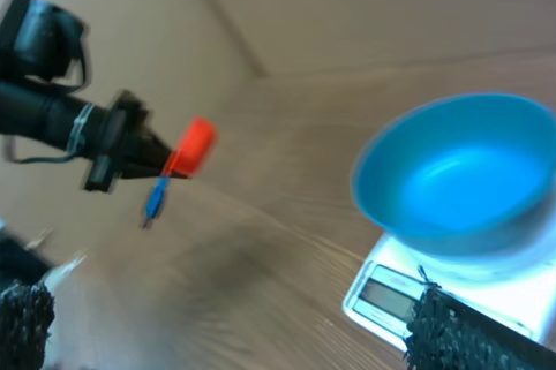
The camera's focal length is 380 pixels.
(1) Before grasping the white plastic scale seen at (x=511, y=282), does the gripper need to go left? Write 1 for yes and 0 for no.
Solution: 0
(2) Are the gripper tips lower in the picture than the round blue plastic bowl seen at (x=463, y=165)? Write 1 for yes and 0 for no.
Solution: 1.
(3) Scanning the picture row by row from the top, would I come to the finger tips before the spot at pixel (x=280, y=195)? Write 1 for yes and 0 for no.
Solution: 0.
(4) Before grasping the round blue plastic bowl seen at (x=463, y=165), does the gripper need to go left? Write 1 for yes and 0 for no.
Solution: 0
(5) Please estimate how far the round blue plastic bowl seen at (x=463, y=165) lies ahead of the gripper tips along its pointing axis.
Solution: Estimated 28.3cm.
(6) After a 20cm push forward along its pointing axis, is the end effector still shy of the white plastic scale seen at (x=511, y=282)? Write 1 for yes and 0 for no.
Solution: 0
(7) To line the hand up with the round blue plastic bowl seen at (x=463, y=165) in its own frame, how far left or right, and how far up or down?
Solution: It's 23.4cm to the right and 8.5cm down.
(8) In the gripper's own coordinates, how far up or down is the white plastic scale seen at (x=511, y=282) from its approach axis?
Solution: Move the gripper 13.5cm down.
